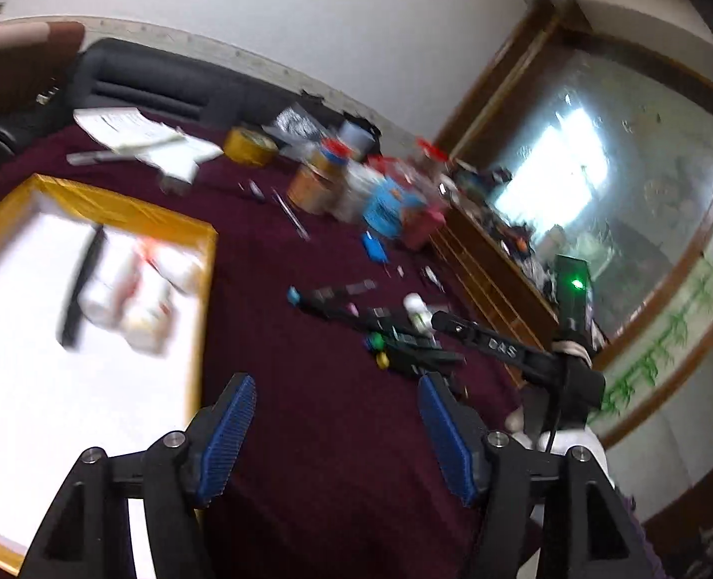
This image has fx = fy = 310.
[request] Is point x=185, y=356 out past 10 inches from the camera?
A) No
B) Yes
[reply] A)
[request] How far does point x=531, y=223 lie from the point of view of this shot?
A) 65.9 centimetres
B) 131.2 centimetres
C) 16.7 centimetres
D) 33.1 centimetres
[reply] B)
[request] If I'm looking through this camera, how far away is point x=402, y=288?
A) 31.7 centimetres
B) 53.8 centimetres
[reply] B)
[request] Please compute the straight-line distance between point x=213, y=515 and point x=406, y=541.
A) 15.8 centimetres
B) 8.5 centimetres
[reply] A)
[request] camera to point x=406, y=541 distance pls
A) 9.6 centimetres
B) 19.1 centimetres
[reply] B)
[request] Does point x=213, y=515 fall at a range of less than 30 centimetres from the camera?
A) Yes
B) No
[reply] A)
